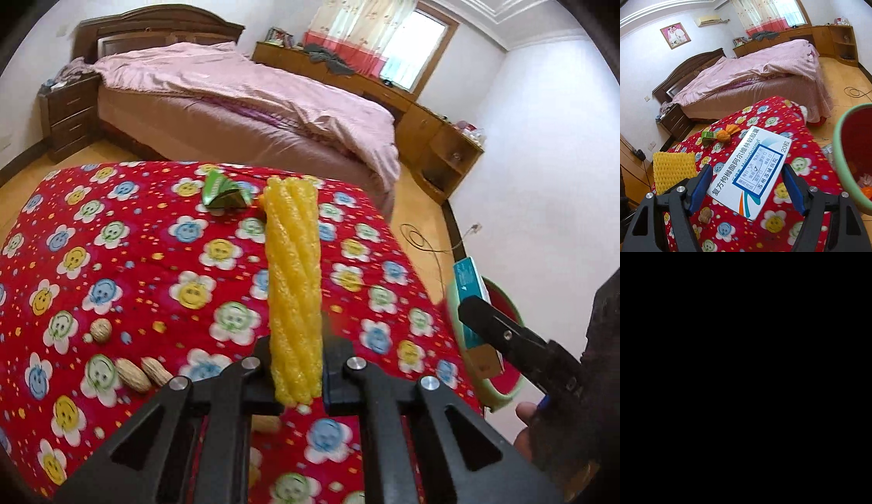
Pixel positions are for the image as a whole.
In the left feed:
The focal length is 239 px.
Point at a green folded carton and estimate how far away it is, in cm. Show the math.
Location: (223, 190)
Endpoints: (215, 212), (232, 180)
Apparent size = sqrt((232 - 215)^2 + (212 - 180)^2) = 36 px
Actual size: about 4.1 cm
Depth = focal length * actual size / apparent size = 239 * 4.1 / 36 = 27.2 cm
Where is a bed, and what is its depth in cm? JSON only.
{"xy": [240, 97], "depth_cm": 78.4}
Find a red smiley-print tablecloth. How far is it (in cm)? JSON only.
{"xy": [116, 248], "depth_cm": 17.8}
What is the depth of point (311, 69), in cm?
241.6
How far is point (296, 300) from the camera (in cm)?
6.9
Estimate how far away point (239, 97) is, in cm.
78.4
